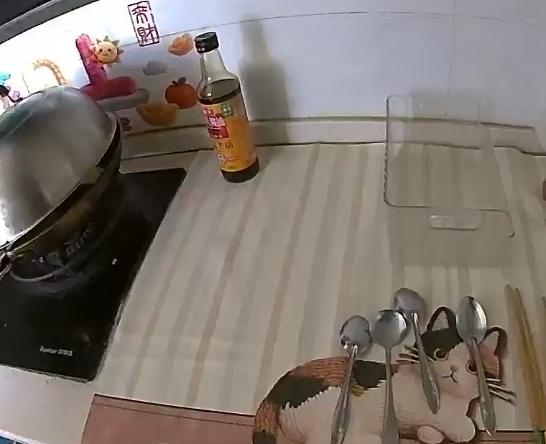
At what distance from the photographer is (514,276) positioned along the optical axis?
474mm

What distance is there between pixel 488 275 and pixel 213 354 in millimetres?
340

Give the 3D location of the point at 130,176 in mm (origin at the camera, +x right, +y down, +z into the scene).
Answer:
(-262, -91, 785)

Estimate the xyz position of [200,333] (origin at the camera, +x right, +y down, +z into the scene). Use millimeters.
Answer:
(-88, 128, 509)

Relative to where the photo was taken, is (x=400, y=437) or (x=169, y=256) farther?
(x=169, y=256)

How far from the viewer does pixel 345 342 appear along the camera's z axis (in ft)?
1.50

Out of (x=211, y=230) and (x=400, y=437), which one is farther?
(x=211, y=230)

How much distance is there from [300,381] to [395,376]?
10.0 cm

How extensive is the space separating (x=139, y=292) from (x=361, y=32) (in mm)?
469

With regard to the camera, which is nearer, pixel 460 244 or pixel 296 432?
pixel 296 432

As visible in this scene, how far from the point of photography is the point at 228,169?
26.85 inches

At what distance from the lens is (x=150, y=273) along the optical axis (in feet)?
1.96

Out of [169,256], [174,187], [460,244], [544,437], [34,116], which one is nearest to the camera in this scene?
[544,437]

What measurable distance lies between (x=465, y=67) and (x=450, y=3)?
105mm

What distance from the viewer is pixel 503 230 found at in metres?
0.44

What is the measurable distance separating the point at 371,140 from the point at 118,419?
55.0 cm

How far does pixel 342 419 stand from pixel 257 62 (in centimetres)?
52.4

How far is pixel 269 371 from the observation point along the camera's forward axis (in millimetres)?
453

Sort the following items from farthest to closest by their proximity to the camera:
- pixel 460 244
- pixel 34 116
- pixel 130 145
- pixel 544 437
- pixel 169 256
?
pixel 130 145 → pixel 169 256 → pixel 34 116 → pixel 460 244 → pixel 544 437

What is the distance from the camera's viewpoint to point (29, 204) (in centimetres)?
50.8

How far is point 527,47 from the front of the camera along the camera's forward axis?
0.53 metres

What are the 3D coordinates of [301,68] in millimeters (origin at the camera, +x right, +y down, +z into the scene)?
(34, -238, 655)

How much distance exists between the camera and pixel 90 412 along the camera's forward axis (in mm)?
463
